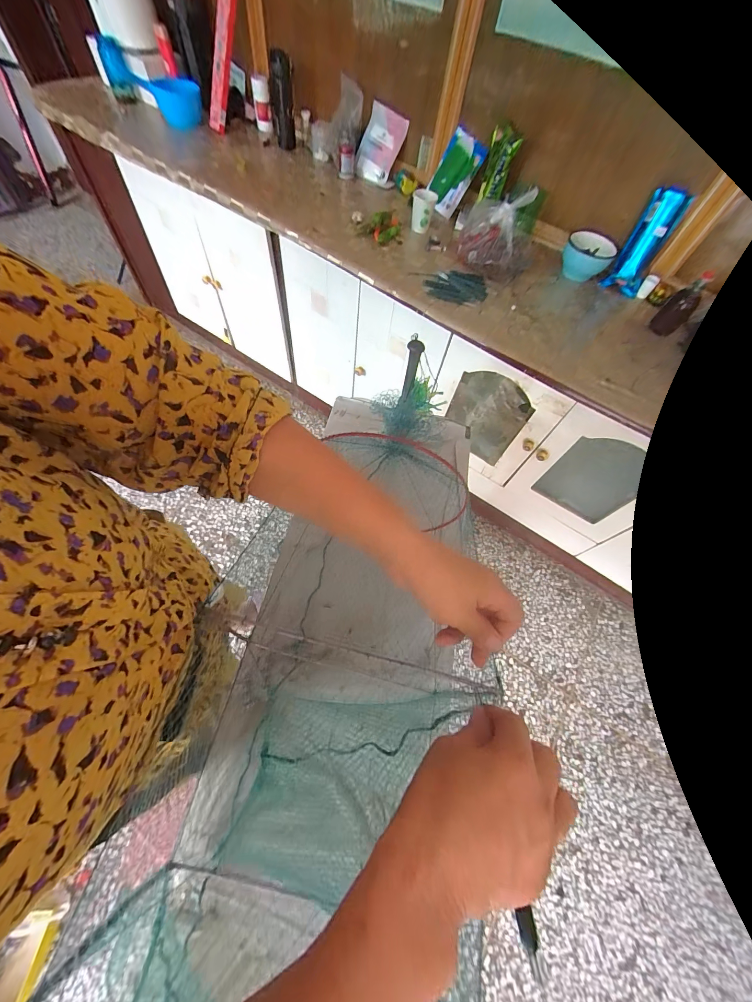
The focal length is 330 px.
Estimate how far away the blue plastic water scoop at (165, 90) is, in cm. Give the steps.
Opposite edges: (99, 58), (202, 113)
True span ≈ 36.8 cm
Span in pixels = √((202 − 99)² + (113 − 58)²) = 117 px
Depth = focal length × true span / span in pixels = 330 × 36.8 / 117 = 103.8 cm
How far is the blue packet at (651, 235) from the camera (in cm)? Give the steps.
Opposite edges: (678, 187), (617, 290)
True span ≈ 33.9 cm
Span in pixels = √((678 − 617)² + (290 − 187)²) = 120 px
Depth = focal length × true span / span in pixels = 330 × 33.9 / 120 = 93.2 cm
